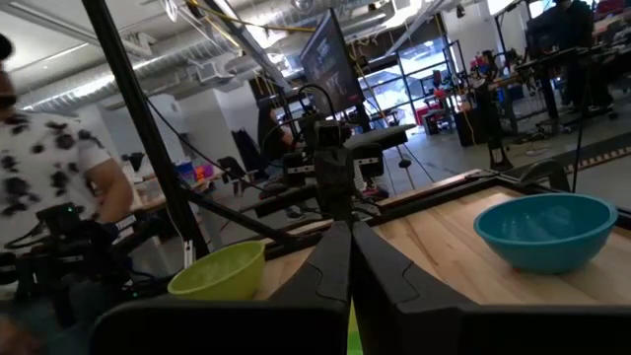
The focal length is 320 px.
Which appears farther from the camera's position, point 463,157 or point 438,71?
point 438,71

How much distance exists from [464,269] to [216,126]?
17.283ft

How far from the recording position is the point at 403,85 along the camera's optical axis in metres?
5.24

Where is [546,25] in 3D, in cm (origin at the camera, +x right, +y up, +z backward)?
(266.1, 178.3, -366.8)

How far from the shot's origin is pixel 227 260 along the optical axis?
2.099 ft

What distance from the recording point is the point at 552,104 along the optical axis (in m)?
3.77

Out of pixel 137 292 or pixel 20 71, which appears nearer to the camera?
pixel 137 292

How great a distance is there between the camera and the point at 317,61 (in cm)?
144.5

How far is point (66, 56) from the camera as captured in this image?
12.616 feet

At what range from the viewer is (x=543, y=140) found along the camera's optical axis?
3.66 metres

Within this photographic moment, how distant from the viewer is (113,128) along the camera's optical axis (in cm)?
466.7

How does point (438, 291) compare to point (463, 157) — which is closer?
point (438, 291)

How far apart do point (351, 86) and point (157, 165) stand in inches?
30.91

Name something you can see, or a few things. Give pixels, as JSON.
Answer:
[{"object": "person", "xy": [49, 187]}]

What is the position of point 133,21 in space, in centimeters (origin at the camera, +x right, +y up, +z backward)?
(-211.2, 181.7, -364.7)

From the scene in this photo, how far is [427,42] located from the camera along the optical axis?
530.1cm

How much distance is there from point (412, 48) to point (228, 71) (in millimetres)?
3070

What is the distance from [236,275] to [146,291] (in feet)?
1.48
